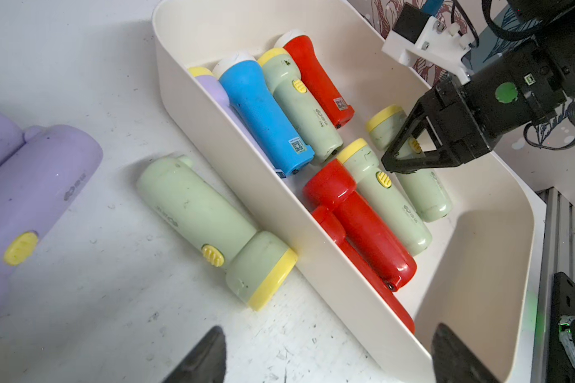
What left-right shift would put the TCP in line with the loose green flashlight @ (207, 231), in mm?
left by 81
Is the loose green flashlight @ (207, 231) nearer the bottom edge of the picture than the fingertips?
no
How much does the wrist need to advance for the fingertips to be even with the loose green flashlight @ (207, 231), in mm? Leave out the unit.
91
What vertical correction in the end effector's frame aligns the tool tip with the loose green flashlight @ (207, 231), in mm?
down by 28
